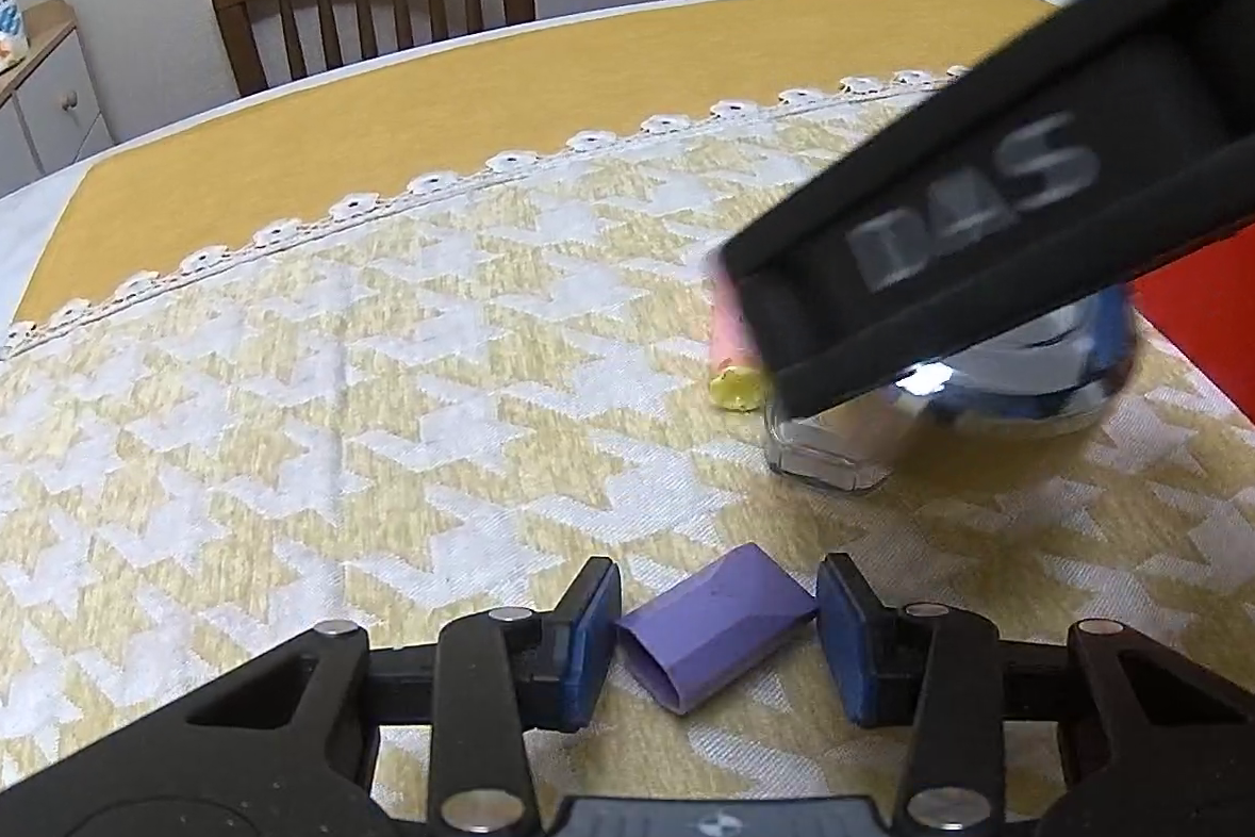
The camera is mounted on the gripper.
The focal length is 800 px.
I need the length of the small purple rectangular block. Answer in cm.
4
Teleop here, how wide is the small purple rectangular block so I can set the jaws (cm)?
2
